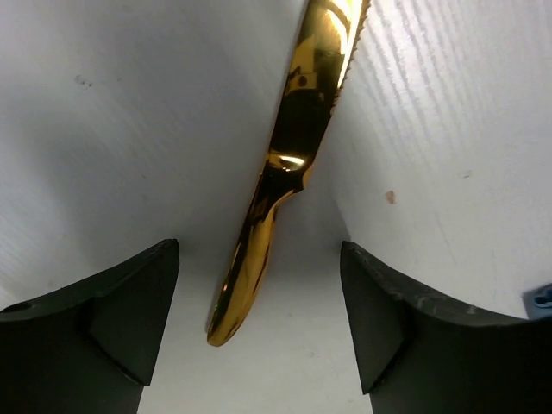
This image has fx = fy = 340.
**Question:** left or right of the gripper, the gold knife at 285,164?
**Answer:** right

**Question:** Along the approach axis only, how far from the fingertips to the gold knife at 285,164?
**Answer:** around 1.0 centimetres

